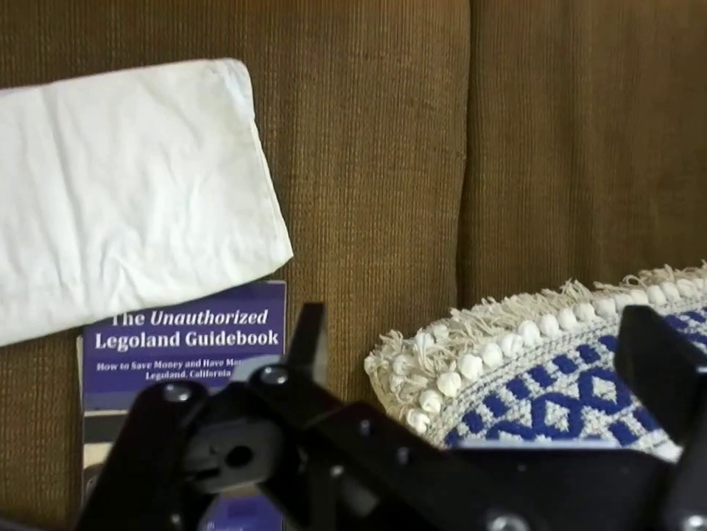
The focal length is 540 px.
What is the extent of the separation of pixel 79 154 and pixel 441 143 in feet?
1.000

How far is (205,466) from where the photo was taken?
108mm

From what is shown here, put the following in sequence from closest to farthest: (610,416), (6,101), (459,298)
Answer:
(610,416) → (6,101) → (459,298)

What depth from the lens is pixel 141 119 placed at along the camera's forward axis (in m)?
0.429

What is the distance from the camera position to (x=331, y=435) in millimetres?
89

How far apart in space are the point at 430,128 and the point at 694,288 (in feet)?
0.900

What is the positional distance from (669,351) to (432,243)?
0.374 meters

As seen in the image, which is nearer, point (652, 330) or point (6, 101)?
point (652, 330)

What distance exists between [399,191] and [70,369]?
1.021 ft

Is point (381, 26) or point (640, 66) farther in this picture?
point (640, 66)

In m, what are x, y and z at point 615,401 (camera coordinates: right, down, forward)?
(0.182, 0.094, 0.370)

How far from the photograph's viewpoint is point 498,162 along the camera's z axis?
51.5cm

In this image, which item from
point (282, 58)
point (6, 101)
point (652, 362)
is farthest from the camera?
point (282, 58)

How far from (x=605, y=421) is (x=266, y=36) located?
40.3 centimetres

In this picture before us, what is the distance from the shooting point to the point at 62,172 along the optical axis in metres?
0.419

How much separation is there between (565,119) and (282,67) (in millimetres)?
278

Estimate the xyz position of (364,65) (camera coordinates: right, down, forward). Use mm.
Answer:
(10, -180, 485)

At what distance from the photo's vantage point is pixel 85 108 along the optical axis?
0.420 meters

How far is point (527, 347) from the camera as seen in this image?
1.374 feet

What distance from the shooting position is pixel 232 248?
0.445 m

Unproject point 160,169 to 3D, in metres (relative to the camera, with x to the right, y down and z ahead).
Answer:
(-0.153, -0.076, 0.434)

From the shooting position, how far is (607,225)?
53.7 cm

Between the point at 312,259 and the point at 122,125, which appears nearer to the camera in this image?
the point at 122,125
